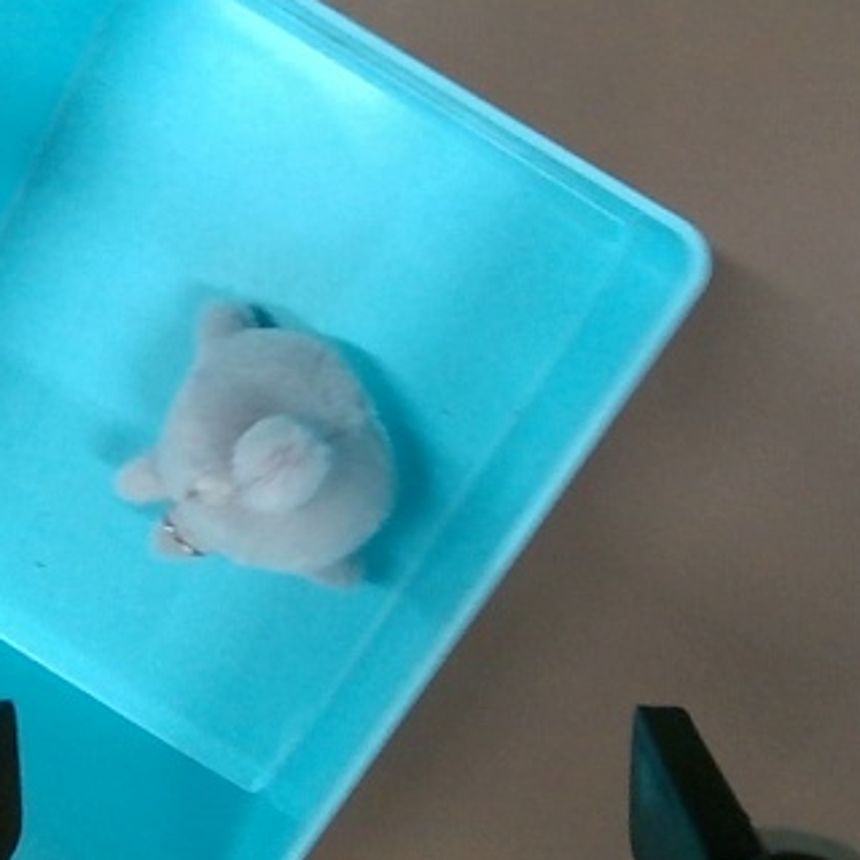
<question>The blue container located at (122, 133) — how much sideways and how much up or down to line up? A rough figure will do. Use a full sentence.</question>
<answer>In its own frame, the gripper should go toward the blue container by 10 centimeters left and 13 centimeters up.</answer>
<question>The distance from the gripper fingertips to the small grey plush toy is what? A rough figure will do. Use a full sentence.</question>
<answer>The small grey plush toy is located 19 centimeters from the end effector's fingertips.</answer>
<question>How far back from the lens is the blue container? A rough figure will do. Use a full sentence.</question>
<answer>The image puts the blue container at a depth of 41 centimeters.</answer>
